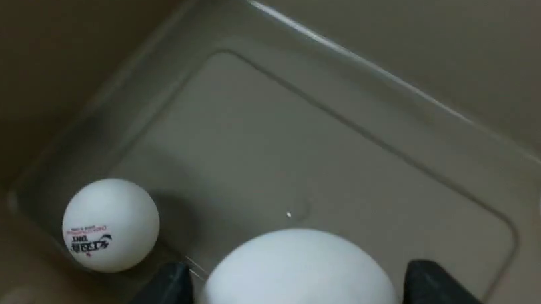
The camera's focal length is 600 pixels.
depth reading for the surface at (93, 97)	312 millimeters.
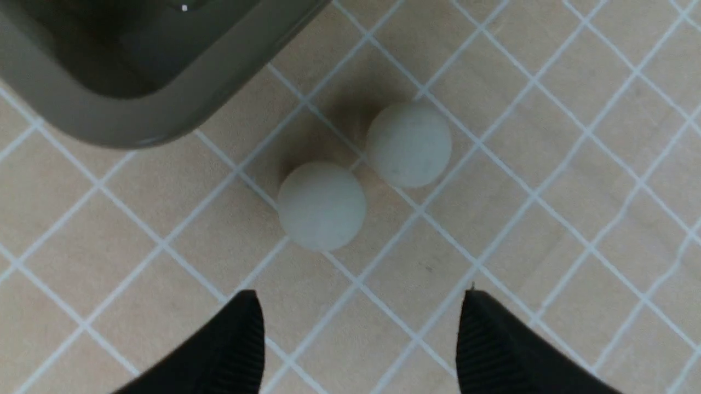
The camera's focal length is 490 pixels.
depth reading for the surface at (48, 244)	225 millimeters.
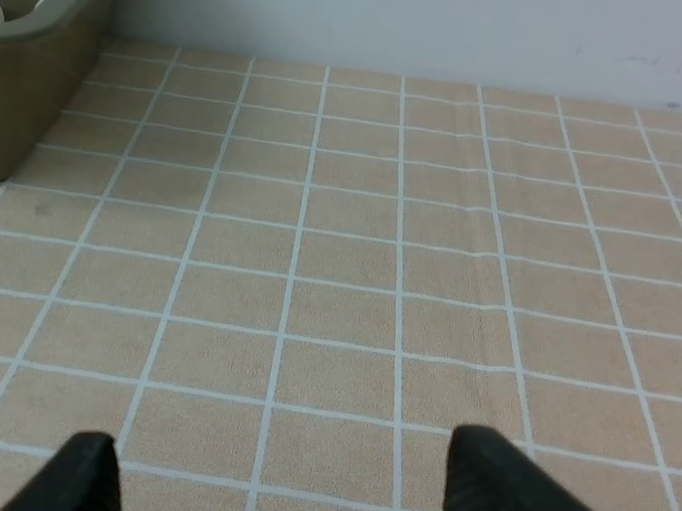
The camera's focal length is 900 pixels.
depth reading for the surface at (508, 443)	111 millimeters.
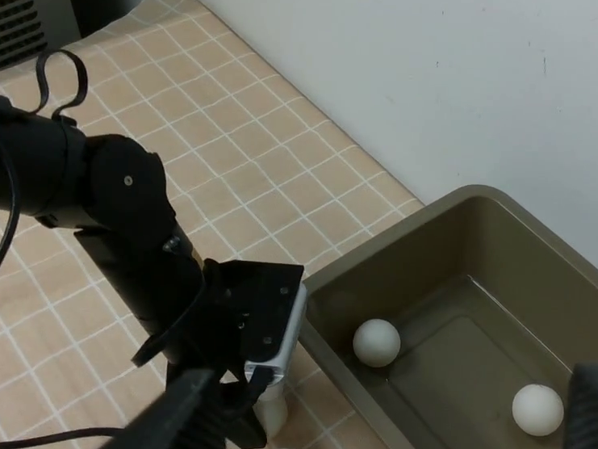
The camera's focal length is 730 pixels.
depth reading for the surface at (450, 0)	575 millimeters.
